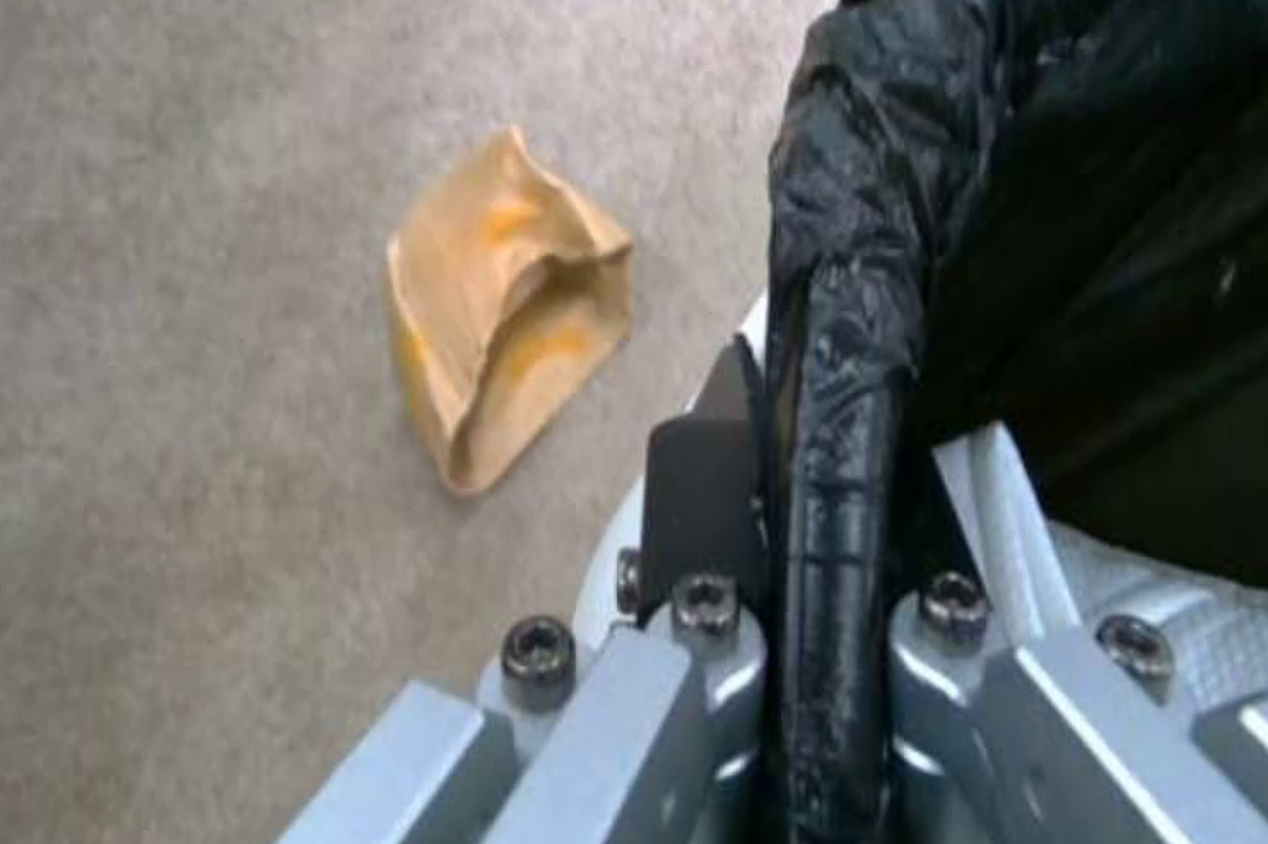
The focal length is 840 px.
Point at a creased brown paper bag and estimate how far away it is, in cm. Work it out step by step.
Location: (508, 267)
Edges: (400, 229), (572, 392)
Apparent size = sqrt((572 - 400)^2 + (392 - 229)^2) = 237 px
True size ≈ 13.3 cm
Depth = focal length * true size / apparent size = 840 * 13.3 / 237 = 47.1 cm
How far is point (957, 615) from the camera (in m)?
0.095
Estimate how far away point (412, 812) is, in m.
0.074
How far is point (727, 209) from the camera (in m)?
0.641
